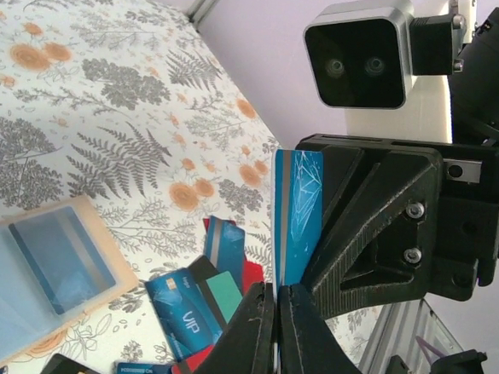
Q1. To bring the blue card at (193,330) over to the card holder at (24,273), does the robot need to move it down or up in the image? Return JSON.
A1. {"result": "up"}

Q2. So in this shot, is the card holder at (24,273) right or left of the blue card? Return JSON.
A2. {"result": "left"}

